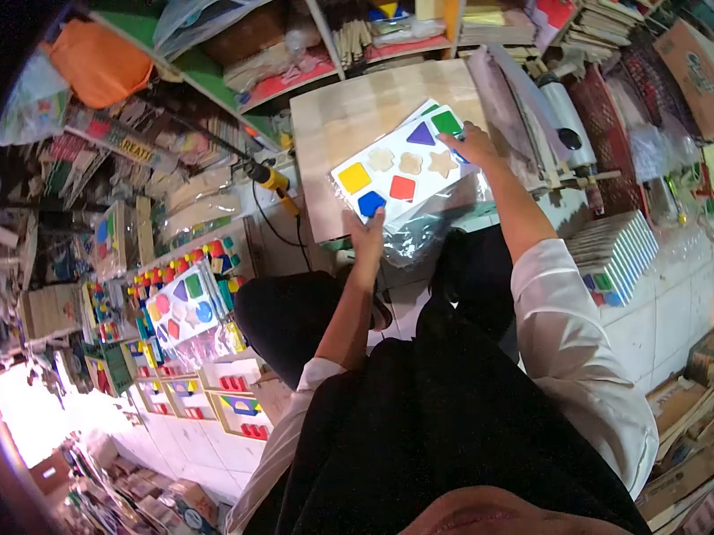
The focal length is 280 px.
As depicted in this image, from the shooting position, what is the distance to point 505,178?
14.71 inches

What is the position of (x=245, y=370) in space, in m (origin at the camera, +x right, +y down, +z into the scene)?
(-0.485, 0.428, 1.040)

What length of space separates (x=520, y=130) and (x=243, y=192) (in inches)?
37.87

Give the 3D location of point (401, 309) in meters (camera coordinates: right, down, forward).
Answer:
(0.150, 0.144, 0.917)

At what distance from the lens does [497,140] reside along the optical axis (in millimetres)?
524

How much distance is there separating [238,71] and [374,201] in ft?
1.653

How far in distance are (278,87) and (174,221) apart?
705 mm

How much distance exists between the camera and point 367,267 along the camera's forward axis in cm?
46.2

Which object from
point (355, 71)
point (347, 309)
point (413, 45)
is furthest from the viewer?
point (355, 71)

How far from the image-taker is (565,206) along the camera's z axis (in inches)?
30.71

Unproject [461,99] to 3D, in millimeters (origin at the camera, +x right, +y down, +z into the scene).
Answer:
(239, -411, 539)

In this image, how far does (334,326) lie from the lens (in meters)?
0.427

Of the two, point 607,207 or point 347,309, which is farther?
point 607,207

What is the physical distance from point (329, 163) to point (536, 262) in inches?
19.01

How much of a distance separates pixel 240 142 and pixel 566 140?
1084 mm

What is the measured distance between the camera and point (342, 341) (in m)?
0.407

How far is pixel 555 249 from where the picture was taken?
10.60 inches

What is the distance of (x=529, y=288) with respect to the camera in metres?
0.273

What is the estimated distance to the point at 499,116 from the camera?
0.489 metres

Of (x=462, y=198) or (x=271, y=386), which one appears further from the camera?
(x=271, y=386)

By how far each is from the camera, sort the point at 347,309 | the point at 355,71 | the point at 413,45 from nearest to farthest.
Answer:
the point at 347,309, the point at 413,45, the point at 355,71

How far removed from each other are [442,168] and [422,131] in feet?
0.304
